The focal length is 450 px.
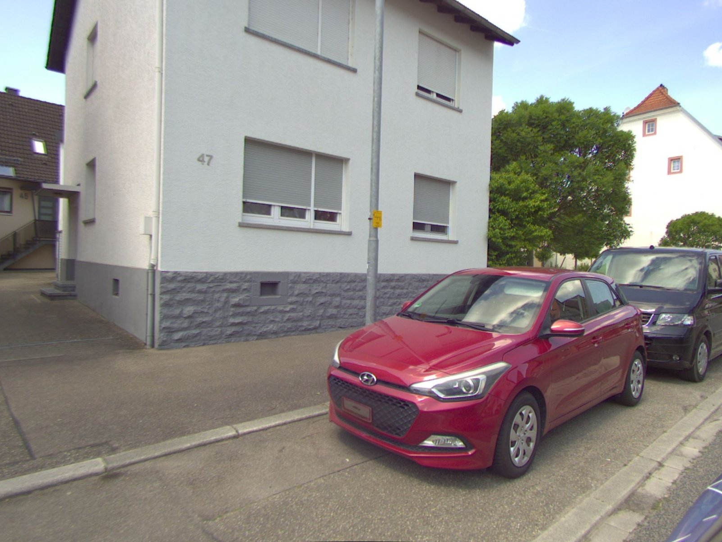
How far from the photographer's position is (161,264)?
21.3 feet

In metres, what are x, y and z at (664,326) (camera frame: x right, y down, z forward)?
(4.04, 0.71, 5.96)

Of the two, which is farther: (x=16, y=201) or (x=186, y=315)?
(x=16, y=201)

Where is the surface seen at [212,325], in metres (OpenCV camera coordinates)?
(-2.30, 0.82, 6.96)

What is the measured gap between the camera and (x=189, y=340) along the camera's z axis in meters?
6.74

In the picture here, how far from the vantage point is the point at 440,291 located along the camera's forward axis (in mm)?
4822

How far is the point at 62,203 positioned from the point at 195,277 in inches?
353

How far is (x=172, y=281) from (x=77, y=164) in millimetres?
7279

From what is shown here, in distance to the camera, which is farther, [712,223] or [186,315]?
[712,223]

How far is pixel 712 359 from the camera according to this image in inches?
281

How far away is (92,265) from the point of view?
983 centimetres

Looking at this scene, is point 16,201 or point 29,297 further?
point 16,201

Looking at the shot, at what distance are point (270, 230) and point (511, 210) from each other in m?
6.86

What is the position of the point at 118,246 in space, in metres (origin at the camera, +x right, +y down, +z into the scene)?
(-4.49, -0.43, 8.31)

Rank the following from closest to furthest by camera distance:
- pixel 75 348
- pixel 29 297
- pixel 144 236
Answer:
pixel 75 348, pixel 144 236, pixel 29 297

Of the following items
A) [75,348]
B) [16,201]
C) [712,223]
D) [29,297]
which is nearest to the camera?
[75,348]

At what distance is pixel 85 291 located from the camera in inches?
408

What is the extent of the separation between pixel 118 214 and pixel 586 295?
7848 mm

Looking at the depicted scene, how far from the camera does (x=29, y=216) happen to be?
23.4m

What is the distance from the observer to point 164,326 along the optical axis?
6501 mm

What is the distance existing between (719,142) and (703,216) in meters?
8.93

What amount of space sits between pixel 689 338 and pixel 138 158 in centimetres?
855

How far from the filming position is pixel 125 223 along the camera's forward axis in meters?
7.96
